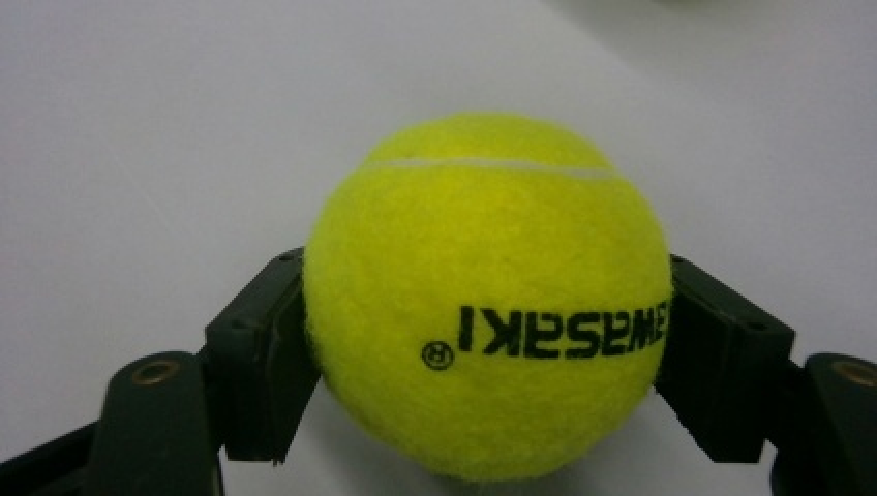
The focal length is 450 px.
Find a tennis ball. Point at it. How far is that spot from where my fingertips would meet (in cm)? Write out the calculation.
Where the fingertips would meet: pixel (473, 273), depth ~ 11.2 cm
Tennis ball: pixel (489, 290), depth ~ 5.7 cm
Ahead = object depth - fingertip depth = 5.7 - 11.2 = -5.5 cm
Right of the fingertips ~ -0.2 cm
Down from the fingertips ~ -0.1 cm
Total distance = sqrt(ahead**2 + right**2 + down**2) = sqrt((-5.5)**2 + (-0.2)**2 + (-0.1)**2) = 5.5 cm
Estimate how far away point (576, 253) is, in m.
0.059
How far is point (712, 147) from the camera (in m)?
0.137
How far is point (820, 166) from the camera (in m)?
0.134
